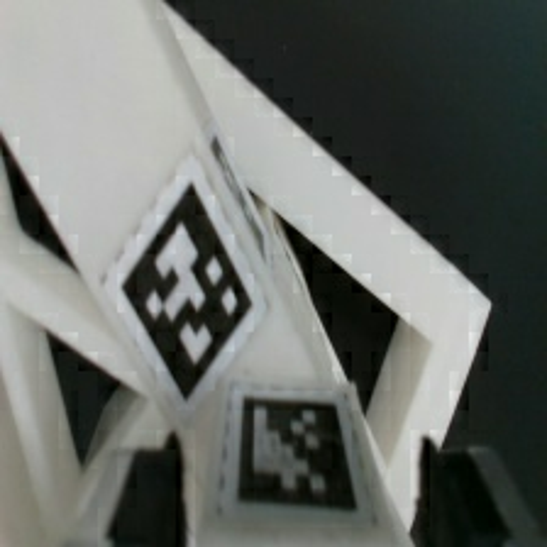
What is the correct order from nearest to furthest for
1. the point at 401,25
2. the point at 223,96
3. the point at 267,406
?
the point at 267,406 → the point at 223,96 → the point at 401,25

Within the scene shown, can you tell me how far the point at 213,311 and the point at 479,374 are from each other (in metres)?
0.174

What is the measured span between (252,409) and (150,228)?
3.2 cm

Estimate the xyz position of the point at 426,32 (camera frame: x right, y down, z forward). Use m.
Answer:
(0.067, -0.060, 0.176)

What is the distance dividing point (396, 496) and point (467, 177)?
0.305 feet

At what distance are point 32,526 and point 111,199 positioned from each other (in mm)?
56

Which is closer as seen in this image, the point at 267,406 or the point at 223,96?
the point at 267,406

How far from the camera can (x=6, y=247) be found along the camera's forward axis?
0.302 ft

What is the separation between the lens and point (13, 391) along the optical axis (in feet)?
0.308

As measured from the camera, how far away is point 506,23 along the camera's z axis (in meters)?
0.179

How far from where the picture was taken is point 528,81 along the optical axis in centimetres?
18.5

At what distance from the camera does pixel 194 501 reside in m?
0.094

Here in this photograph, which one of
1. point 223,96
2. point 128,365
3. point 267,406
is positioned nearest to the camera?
point 267,406

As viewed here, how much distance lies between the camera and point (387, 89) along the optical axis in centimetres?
17.8

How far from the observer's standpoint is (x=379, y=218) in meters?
0.160

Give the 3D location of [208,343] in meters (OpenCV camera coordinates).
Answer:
(-0.016, 0.010, 0.089)

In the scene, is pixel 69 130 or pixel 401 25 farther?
pixel 401 25

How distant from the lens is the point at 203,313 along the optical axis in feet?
0.288

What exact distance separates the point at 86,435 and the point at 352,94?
0.158 meters

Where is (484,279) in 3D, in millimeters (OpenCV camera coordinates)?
(107, 3, 199)

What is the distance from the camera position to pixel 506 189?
0.192m

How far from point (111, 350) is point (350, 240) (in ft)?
0.321

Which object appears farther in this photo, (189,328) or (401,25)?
(401,25)
